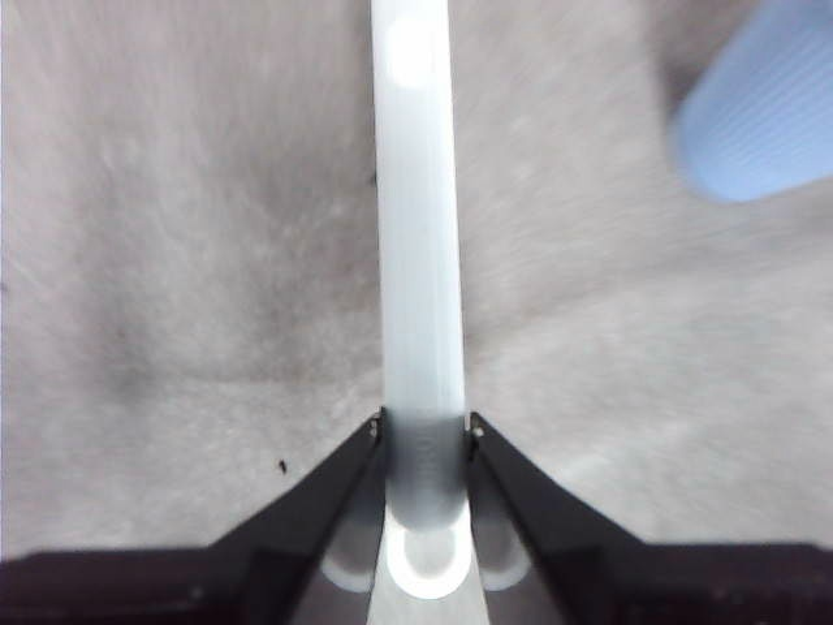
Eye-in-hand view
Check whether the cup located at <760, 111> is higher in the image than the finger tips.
Yes.
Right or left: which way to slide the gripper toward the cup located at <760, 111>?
Right.
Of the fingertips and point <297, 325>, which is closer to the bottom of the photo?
The fingertips.
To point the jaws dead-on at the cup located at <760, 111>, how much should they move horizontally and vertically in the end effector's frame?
Right: 119 mm, up: 65 mm.
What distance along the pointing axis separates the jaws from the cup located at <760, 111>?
108 mm.
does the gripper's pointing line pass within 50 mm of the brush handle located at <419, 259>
Yes.
